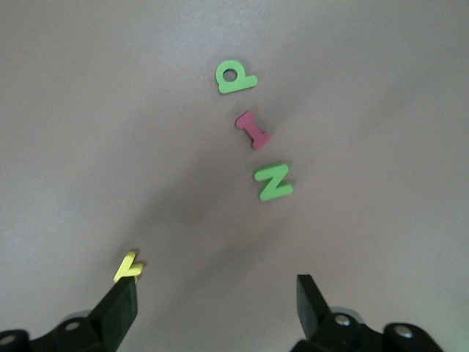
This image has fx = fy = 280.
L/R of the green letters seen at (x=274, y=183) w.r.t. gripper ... right
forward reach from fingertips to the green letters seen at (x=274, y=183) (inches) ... 4.1
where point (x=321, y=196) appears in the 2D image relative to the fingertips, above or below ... above
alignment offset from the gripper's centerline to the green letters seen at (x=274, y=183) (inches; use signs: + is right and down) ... 1.9, -1.7
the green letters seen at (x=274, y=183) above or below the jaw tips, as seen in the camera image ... above
